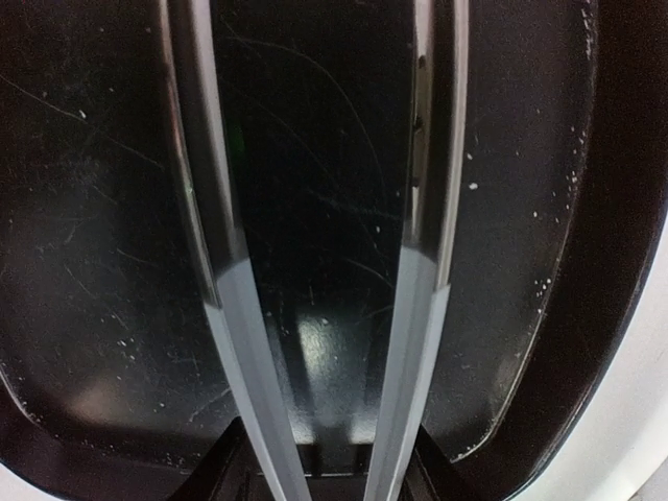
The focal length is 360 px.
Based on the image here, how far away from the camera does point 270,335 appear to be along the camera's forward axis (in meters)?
0.099

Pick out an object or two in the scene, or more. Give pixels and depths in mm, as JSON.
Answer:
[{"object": "black tray", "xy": [104, 261], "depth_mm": 88}]

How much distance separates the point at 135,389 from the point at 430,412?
0.104m

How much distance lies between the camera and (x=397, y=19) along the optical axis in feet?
0.226

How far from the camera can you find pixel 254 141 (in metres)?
0.079

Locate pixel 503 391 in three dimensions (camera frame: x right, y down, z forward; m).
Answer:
(0.065, 0.052, 0.114)

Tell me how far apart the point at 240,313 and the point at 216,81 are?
2.27 inches

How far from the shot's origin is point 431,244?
0.298 feet

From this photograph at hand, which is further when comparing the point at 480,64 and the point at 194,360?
the point at 194,360

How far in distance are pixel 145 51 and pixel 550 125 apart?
0.104 m

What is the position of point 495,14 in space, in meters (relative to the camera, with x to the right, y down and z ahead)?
(0.041, -0.058, 0.068)

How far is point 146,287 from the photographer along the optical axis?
0.092m

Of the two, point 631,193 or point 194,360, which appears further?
point 194,360

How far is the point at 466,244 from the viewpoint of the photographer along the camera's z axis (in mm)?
91

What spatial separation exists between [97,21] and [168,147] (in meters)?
0.040

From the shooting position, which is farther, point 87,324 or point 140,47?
point 87,324

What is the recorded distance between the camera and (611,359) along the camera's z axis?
81 mm

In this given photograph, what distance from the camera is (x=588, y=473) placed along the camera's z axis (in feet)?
0.516
